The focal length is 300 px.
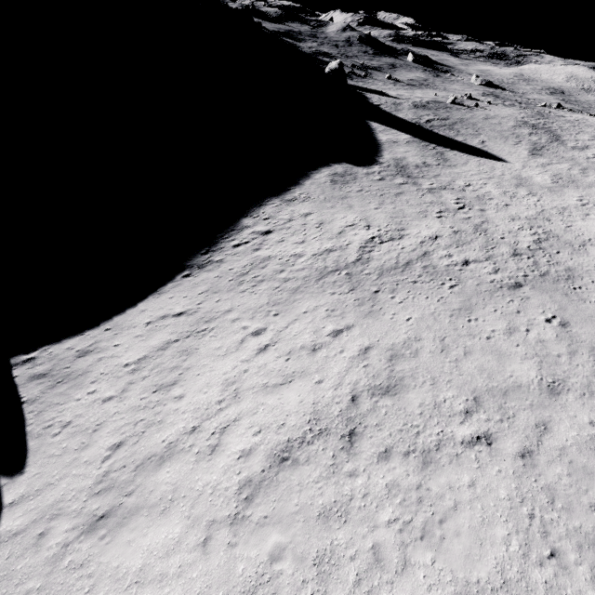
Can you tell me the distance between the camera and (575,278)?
16.1 m

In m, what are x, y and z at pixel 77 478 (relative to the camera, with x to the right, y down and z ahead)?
(-6.35, 5.22, 8.59)

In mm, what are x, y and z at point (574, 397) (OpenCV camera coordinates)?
(9595, 3467, 10320)

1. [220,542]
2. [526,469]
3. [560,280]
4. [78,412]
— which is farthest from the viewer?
[560,280]

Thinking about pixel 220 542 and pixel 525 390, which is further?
pixel 525 390

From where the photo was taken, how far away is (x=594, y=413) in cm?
985

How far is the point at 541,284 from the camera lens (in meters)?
15.5

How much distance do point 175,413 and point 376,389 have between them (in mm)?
7139

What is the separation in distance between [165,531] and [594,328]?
1784cm

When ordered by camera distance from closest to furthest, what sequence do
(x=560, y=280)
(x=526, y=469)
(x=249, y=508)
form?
(x=249, y=508) → (x=526, y=469) → (x=560, y=280)

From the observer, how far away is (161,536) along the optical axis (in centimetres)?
752

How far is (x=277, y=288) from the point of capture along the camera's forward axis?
1553 cm

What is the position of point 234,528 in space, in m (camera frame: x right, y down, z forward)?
(-1.61, 5.93, 7.63)

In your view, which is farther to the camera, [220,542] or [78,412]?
[78,412]

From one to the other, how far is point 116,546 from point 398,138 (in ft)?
150

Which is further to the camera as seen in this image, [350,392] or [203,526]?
[350,392]

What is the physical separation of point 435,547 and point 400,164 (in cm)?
3336

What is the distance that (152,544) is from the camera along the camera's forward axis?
7402mm

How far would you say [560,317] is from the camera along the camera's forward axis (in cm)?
1352

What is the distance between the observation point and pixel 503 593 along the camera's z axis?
652 cm

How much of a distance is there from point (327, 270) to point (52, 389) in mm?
13033

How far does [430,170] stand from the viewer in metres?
31.5

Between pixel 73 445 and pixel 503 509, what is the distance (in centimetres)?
1249
